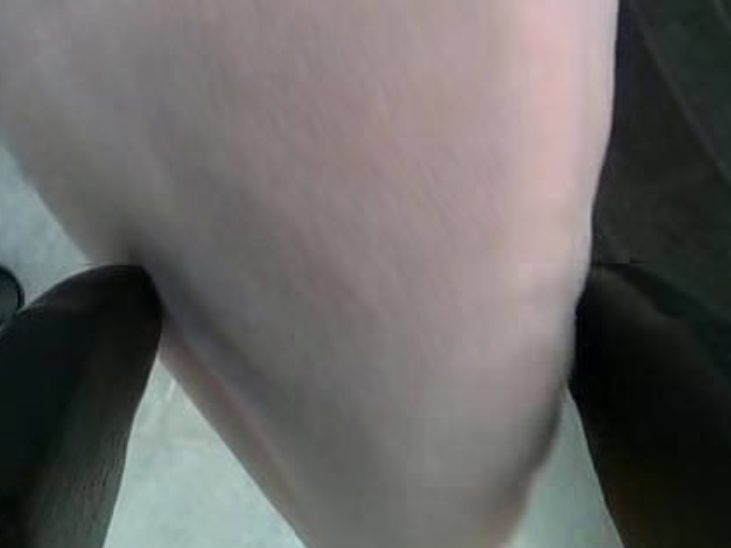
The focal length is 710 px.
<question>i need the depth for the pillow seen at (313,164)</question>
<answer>Around 68 millimeters.</answer>
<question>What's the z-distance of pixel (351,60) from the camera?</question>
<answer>Around 65 millimeters.</answer>
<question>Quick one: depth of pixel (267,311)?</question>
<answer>Around 75 millimeters.</answer>
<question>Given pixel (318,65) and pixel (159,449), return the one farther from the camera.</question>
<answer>Pixel (159,449).</answer>
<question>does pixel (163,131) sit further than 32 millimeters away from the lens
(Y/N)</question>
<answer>Y.</answer>
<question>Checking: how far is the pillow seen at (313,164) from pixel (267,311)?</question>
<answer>Around 17 millimeters.</answer>
